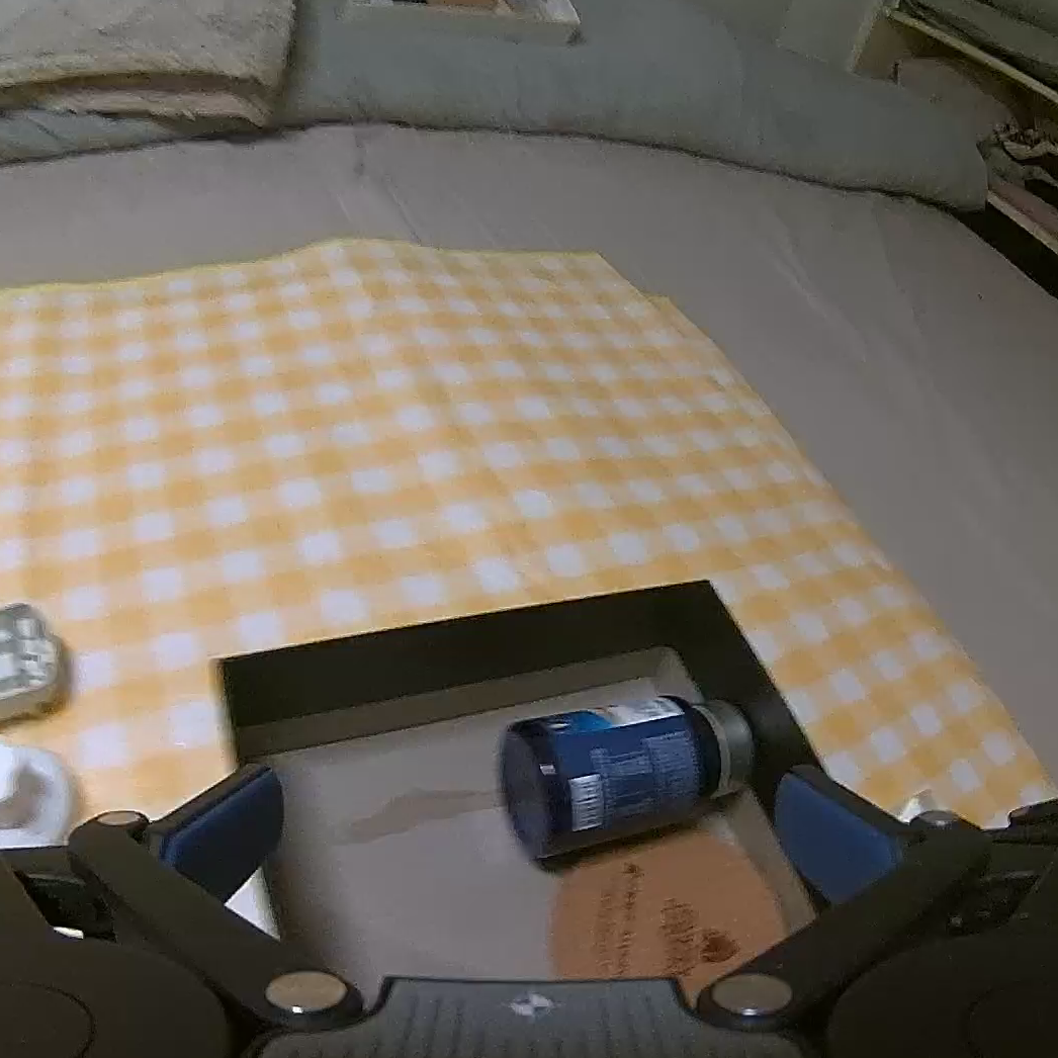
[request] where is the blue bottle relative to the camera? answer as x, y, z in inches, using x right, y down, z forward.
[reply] (1.4, 2.7, 11.1)
